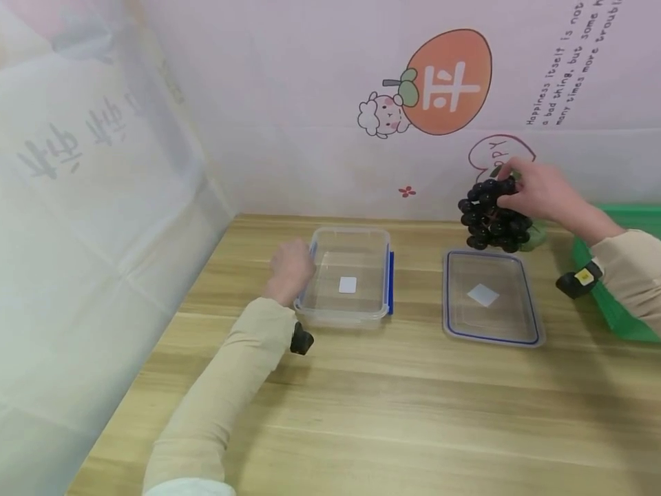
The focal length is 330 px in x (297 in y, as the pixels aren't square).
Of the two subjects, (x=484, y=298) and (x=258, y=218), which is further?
(x=258, y=218)

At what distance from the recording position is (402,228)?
2.379 ft

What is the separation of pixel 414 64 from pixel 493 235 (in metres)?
0.290

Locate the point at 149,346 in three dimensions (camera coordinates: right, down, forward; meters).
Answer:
(-0.285, 0.173, 0.533)

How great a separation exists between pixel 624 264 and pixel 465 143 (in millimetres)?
332

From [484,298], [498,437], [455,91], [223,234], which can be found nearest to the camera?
[498,437]

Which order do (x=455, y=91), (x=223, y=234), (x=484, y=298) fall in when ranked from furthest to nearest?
(x=223, y=234) > (x=484, y=298) > (x=455, y=91)

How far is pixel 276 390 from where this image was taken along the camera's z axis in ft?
1.515

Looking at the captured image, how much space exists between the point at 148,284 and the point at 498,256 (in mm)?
618

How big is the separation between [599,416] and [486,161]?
0.447m

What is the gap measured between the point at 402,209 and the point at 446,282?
21.2 centimetres

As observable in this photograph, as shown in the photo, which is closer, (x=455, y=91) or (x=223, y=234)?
(x=455, y=91)

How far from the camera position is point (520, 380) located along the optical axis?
439 mm

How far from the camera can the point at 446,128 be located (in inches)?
20.78

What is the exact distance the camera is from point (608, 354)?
17.93 inches

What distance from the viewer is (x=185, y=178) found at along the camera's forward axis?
0.622 metres

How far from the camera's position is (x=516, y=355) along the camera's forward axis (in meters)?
0.466

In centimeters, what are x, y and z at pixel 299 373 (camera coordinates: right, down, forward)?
(-4.4, 20.2, 47.9)

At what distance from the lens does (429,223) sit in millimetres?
716

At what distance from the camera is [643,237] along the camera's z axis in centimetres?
29.5

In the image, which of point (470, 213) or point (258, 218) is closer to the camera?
point (470, 213)

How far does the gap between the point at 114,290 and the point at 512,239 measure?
1.880 feet

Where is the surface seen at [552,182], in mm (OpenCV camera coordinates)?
(256, -84, 366)
